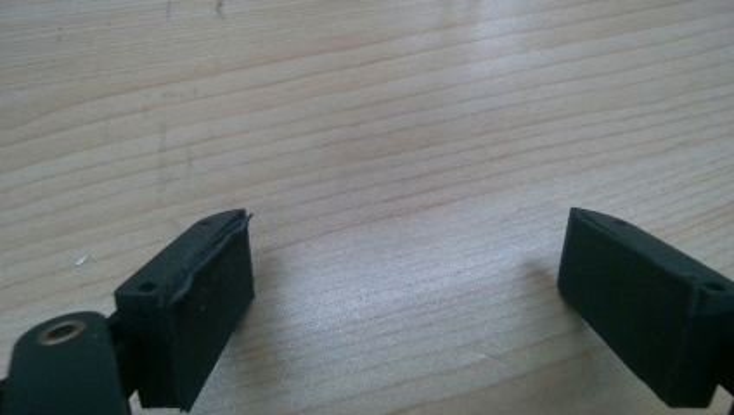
1. What depth would a depth sensor at the camera report for the spot at (128, 256) (centimetres)? Say it as you would aloud.
eleven centimetres
2. Tell me how far into the scene the spot at (239, 357) sits, measured from the camera. Give it in centimetres. Say it as you would aloud.
ten centimetres
3. I need the actual distance from the spot at (418, 296) to the spot at (428, 223), not the on-screen one. Give it in centimetres. Say it as you would aloud.
two centimetres
4. Tell me the distance from the camera to the spot at (509, 374). Give it in centimetres. Say it as you would aloud.
nine centimetres
5. Depth estimate for the spot at (77, 327), please. Give it in centimetres. Say it as you would aloud.
six centimetres
6. Could you estimate how far the spot at (418, 296) is from the camera (centimetres)? Say it as you would aloud.
ten centimetres
